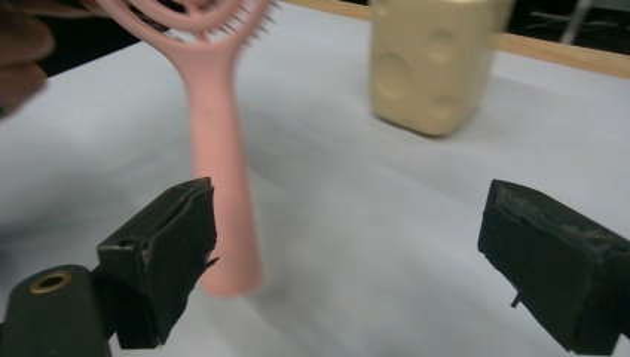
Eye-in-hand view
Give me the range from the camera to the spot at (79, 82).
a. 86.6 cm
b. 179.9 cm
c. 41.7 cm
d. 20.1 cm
c
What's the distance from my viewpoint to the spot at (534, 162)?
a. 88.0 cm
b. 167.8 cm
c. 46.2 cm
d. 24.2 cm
d
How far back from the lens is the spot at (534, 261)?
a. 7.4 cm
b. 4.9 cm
a
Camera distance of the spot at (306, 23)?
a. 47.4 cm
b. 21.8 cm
a
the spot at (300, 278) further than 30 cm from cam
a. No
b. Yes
a
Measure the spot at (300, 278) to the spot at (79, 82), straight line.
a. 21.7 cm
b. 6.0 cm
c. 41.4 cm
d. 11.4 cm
c
